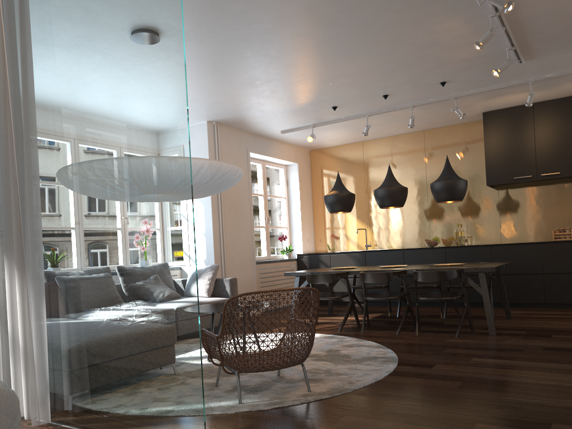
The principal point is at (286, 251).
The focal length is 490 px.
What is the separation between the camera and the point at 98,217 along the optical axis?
2.66 m

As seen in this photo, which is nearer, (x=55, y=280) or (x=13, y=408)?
(x=13, y=408)

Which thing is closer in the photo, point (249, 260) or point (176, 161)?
point (176, 161)

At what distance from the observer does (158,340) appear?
8.02ft

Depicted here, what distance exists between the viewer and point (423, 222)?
807cm

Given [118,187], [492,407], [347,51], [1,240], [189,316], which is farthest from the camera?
[347,51]

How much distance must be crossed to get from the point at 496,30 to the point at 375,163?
417 centimetres

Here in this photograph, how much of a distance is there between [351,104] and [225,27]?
2719 mm

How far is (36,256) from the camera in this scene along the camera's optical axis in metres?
2.79

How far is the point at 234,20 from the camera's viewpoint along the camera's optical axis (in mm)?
3904

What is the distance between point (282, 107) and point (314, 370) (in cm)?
373

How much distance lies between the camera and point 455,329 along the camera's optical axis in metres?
5.34

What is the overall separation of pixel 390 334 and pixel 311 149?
15.5 ft

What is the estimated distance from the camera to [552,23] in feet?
14.0

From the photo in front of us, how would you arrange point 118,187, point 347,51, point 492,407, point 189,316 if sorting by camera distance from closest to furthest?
point 189,316 < point 118,187 < point 492,407 < point 347,51

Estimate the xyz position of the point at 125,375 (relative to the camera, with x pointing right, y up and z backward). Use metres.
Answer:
(-0.84, -0.65, -2.58)

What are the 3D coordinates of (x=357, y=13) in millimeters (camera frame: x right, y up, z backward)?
(561, 1876, -3894)

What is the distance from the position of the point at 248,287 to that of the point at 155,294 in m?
4.95

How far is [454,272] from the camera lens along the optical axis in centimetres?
495

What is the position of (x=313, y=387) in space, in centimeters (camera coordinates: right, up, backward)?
(19, -93, -336)

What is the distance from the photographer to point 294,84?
5.46 meters

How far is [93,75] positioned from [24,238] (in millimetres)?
1029

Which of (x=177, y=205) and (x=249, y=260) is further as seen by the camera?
(x=249, y=260)
